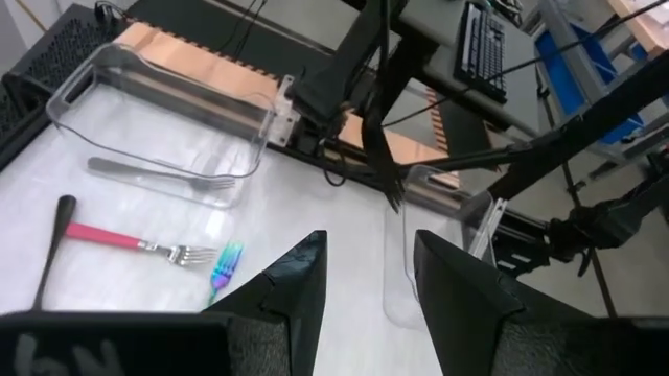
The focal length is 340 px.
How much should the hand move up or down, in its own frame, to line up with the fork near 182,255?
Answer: 18.3cm down
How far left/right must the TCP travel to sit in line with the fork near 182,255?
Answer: 22.2cm to the left
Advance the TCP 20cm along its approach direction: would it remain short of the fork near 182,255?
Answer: Yes
